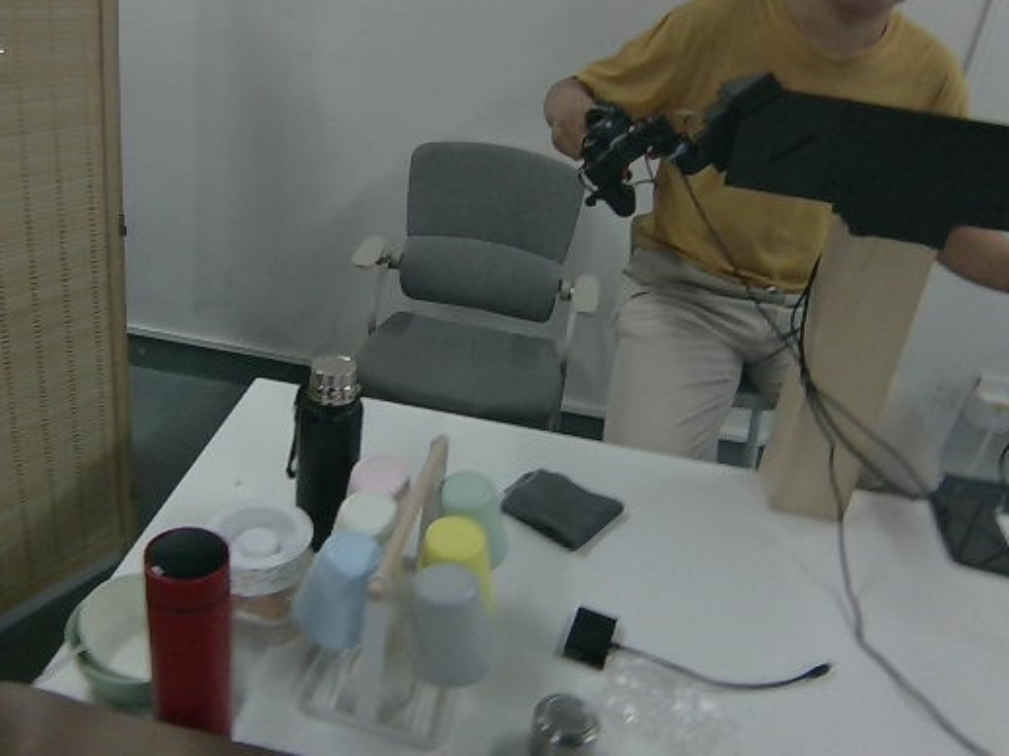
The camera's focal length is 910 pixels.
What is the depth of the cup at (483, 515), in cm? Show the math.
True size ~ 8.7 cm
Edges: (448, 476), (505, 538)
Apparent size = sqrt((505 - 448)**2 + (538 - 476)**2) = 84 px
Depth = focal length * true size / apparent size = 910 * 8.7 / 84 = 94.2 cm
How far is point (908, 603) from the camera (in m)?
1.06
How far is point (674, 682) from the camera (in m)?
0.89
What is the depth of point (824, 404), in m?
1.11
